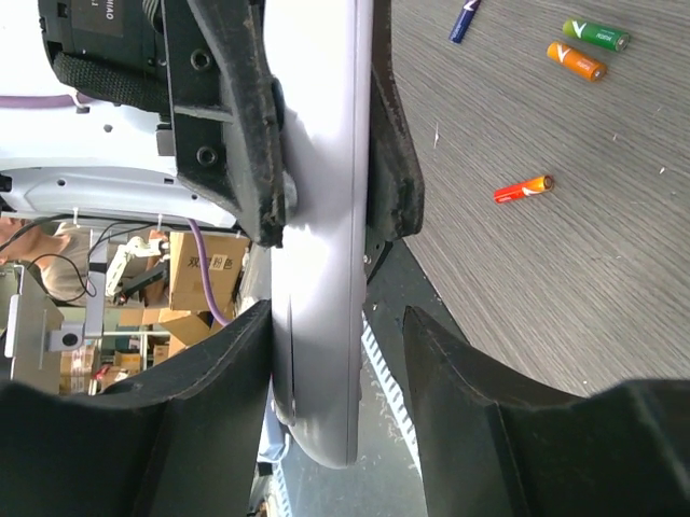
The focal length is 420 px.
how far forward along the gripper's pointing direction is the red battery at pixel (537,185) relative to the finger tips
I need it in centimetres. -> 12.9 cm ahead.
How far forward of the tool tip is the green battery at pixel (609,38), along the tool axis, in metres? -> Roughly 0.165 m.
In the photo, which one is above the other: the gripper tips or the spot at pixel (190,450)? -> The gripper tips appear above the spot at pixel (190,450) in the photo.
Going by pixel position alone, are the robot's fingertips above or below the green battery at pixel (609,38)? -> The robot's fingertips appear below the green battery at pixel (609,38) in the photo.
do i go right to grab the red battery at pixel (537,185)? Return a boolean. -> True
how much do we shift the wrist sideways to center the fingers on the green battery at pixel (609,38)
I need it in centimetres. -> Roughly 15.0 cm to the right for the green battery at pixel (609,38).
